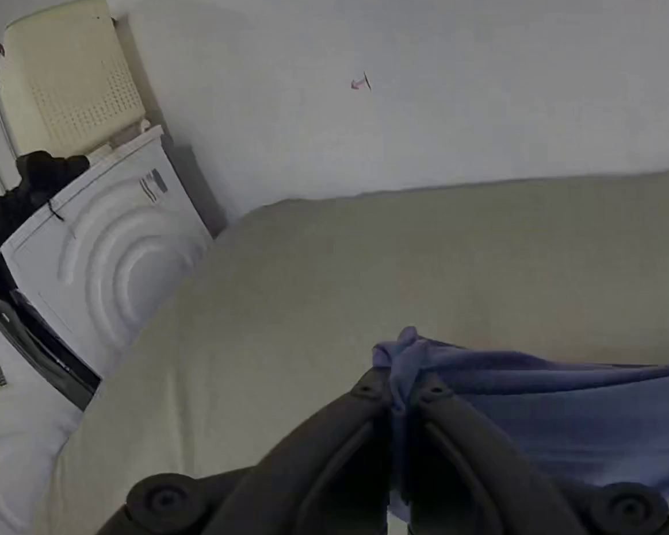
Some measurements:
Question: The surface at (289, 288) is how far from the surface at (412, 288)?
Answer: About 0.223m

Question: The surface at (538, 296) is how far from the surface at (142, 126)?
Answer: About 1.099m

Question: The surface at (496, 151) is how far from the surface at (127, 165)?
Answer: About 0.935m

